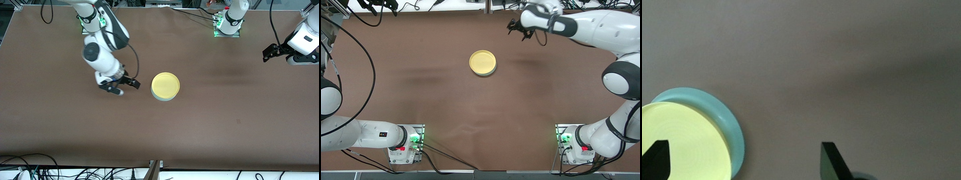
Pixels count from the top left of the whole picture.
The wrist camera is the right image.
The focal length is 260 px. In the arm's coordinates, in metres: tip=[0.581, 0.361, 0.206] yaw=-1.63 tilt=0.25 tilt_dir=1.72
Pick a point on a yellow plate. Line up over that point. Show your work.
Yellow plate: at (677, 164)
Going straight down, the gripper lands at: (791, 73)
Gap right in the image ≈ -0.184 m
Gap up in the image ≈ -0.158 m
Image right, in the arm's axes = (cos(yaw), sin(yaw)) = (cos(-1.63), sin(-1.63)) = (-0.059, -0.998)
Image up, in the arm's axes = (-sin(yaw), cos(yaw)) = (0.998, -0.059)
Move = gap right × image right + gap up × image up = -0.184 × (-0.059, -0.998) + (-0.158) × (0.998, -0.059) = (-0.147, 0.193) m
New position = tip + move = (0.581, 0.361) + (-0.147, 0.193) = (0.434, 0.554) m
Distance to move = √((-0.147)² + 0.193²) = 0.243 m
Already lined up (within 0.02 m)? 0.243 ≥ 0.02, so no
